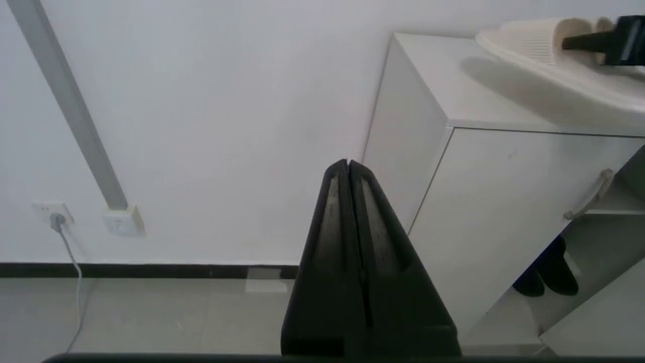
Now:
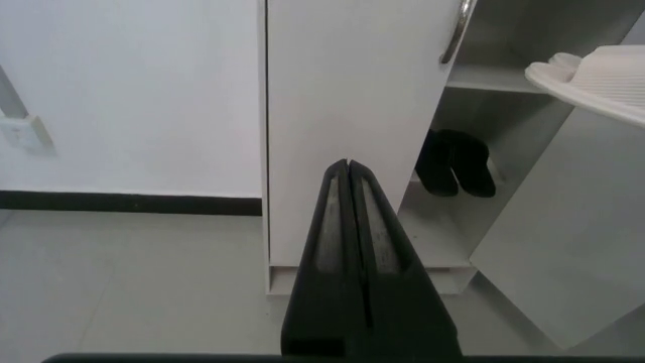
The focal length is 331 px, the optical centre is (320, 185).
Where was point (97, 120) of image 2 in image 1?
[191, 208]
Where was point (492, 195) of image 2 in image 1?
[575, 293]
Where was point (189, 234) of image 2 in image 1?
[264, 302]
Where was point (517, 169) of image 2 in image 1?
[599, 269]
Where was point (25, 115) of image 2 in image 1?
[126, 206]
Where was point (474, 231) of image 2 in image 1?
[544, 310]
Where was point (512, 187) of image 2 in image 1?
[593, 288]
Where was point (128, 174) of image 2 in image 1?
[209, 249]
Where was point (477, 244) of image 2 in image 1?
[547, 324]
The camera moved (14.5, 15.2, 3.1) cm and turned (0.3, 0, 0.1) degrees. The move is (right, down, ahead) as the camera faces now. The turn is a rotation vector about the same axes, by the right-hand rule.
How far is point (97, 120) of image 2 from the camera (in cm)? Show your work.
Match in image 1: (191, 208)
Lens distortion: small
With the camera's turn undone = (191, 208) rotated by (-0.3, 0, -0.1) degrees = (191, 210)
Parallax in x = 191 − 97 = 94 px
Pixels from centre = 191 − 320 = -129 px
Depth = (focal length × move right − pixels from centre × move ahead) / parallax = (331 × 14.5 − (-129) × 3.1) / 94 = (4799.5 − (-399.9)) / 94 = 5199.4 / 94 = 55.3 cm
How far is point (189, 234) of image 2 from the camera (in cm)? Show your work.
Match in image 1: (264, 302)
Lens distortion: small
With the camera's turn undone = (264, 302) rotated by (-0.3, 0, -0.1) degrees = (264, 304)
Parallax in x = 264 − 189 = 75 px
Pixels from centre = 264 − 320 = -56 px
Depth = (focal length × move right − pixels from centre × move ahead) / parallax = (331 × 14.5 − (-56) × 3.1) / 75 = (4799.5 − (-173.6)) / 75 = 4973.1 / 75 = 66.3 cm
